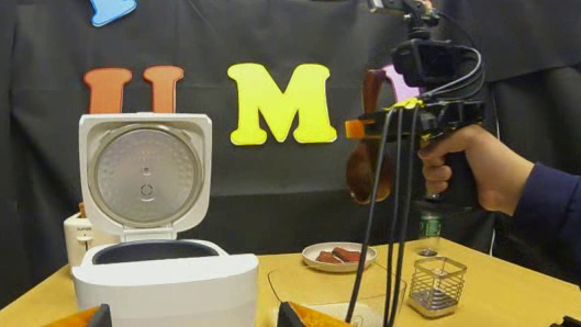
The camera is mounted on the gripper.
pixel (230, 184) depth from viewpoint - 107 centimeters
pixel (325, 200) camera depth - 114 centimeters
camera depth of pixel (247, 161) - 109 centimeters
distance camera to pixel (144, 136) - 53 centimeters
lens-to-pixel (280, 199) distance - 110 centimeters
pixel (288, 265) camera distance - 88 centimeters
